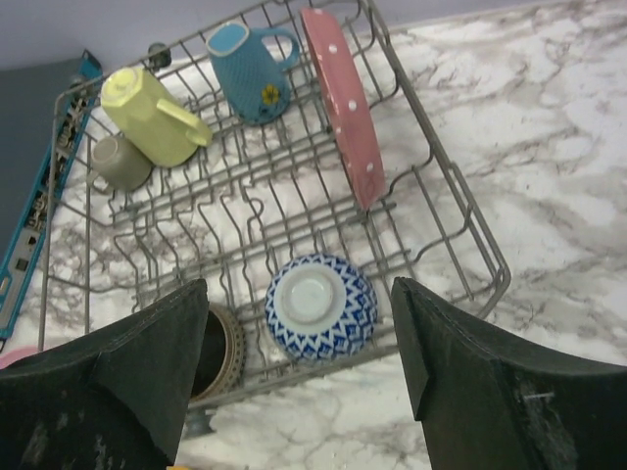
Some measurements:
- Is the yellow mug seen at (x=152, y=117) nearer the camera than the dark red dotted plate seen at (x=345, y=103), or is it the reverse?
- The dark red dotted plate sits closer.
- For my depth test, please say which of the blue mug seen at (x=250, y=69) and the blue-white bowl seen at (x=320, y=306) is the farther object.
- That's the blue mug.
- How far from the camera would you say pixel (x=291, y=399) is?
- It's 38.7 cm away.
- Given pixel (x=167, y=23) and pixel (x=573, y=160), return the one closer to the camera.
- Closer: pixel (x=573, y=160)
- does the grey-green mug seen at (x=120, y=162) exceed 35 cm in distance from the camera
Reply YES or NO.
- YES
- Tell me the distance from the viewpoint to pixel (x=90, y=63).
- The depth is 63.0 cm.
- Please give distance of the yellow mug seen at (x=152, y=117) from the blue mug seen at (x=250, y=69).
- It's about 13.0 cm.
